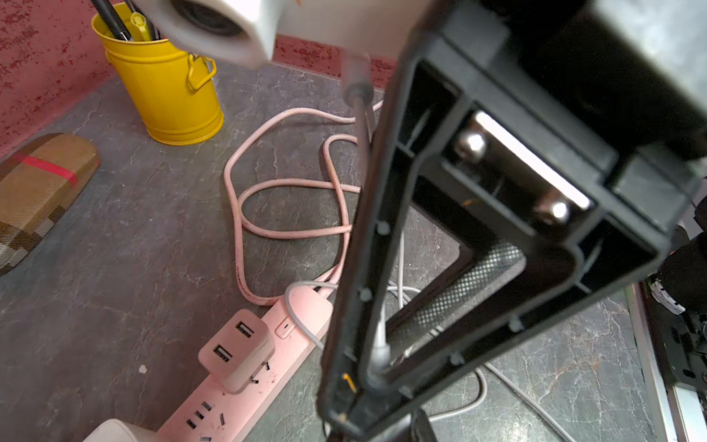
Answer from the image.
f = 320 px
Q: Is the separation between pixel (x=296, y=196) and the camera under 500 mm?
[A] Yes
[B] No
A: A
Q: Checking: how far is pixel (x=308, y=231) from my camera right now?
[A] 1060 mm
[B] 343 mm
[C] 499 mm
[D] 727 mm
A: B
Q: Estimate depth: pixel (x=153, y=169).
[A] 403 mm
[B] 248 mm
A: A
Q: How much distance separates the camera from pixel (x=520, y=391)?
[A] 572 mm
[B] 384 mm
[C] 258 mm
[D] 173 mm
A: C
